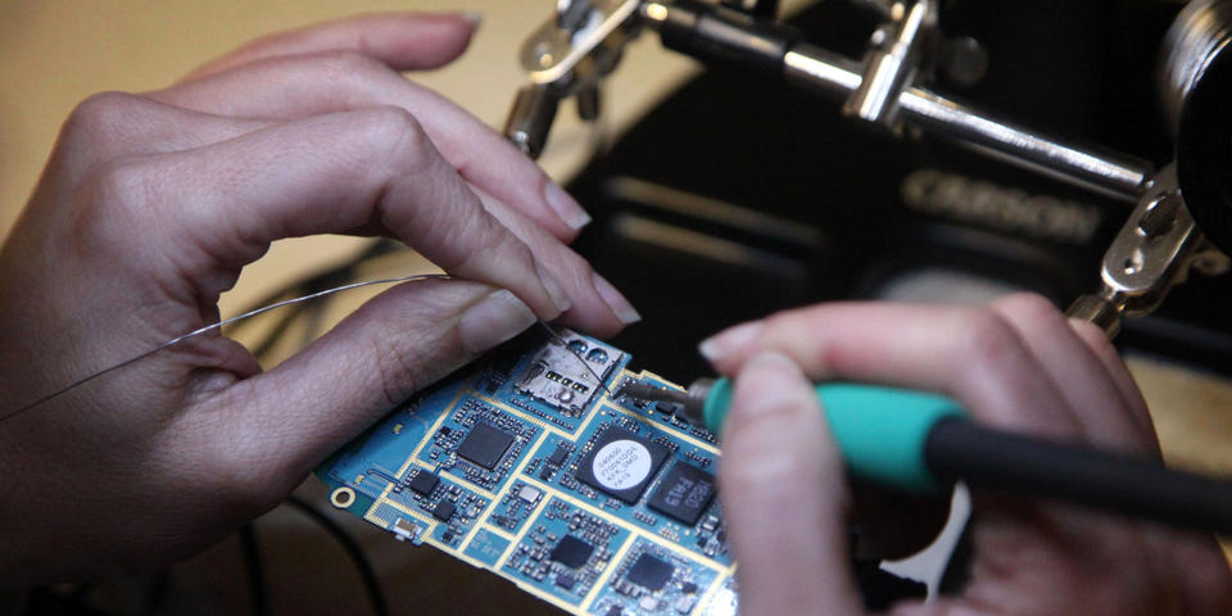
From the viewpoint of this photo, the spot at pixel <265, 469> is 32.6 centimeters away.
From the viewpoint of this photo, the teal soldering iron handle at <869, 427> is 27.0 centimeters away.
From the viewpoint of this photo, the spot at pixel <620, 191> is 45.2 centimeters away.
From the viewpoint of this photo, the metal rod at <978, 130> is 35.5 centimeters away.
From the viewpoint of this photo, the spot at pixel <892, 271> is 44.1 centimeters away.
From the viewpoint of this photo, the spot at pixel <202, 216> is 32.5 centimeters away.
